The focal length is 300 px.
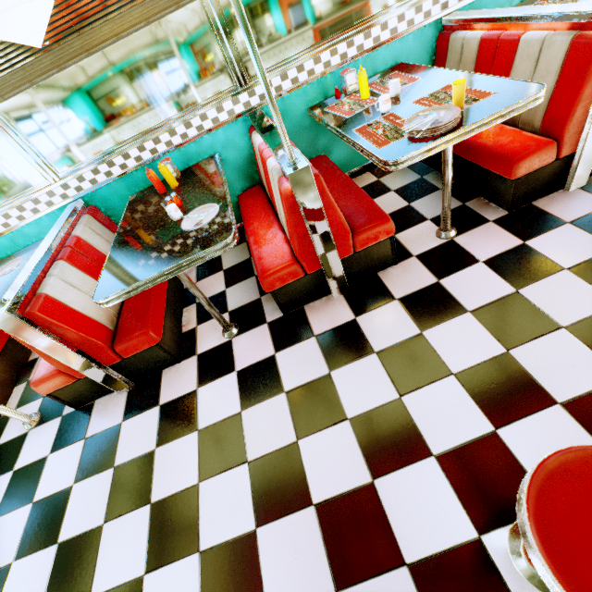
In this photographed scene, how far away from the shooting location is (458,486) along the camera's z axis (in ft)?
4.57

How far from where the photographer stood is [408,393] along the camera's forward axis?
174cm

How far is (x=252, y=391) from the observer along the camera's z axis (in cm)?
211

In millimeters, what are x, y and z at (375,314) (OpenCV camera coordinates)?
(582, 140, 2180)

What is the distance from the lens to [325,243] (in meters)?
2.04

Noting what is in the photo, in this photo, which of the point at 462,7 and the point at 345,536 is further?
the point at 462,7

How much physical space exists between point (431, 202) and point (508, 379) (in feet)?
5.89

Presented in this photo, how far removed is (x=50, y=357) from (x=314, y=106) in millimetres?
3120

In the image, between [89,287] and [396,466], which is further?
[89,287]

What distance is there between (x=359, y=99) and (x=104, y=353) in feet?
9.80

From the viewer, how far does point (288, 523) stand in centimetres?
153

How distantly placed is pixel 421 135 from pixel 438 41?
192 centimetres

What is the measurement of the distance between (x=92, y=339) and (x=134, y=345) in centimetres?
28

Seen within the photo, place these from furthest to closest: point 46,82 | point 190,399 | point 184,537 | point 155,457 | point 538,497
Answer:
point 46,82
point 190,399
point 155,457
point 184,537
point 538,497

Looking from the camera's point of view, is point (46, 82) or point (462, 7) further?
point (462, 7)

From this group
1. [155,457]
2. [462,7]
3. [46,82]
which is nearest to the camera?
[155,457]

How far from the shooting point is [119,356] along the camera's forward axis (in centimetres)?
233

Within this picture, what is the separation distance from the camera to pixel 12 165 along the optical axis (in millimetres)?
2689

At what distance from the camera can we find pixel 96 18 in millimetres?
2213

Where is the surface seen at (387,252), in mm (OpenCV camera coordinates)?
(714, -344, 2320)

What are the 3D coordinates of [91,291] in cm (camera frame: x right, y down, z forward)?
(-164, -3, 237)

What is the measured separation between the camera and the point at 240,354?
237cm

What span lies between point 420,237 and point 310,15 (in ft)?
6.97
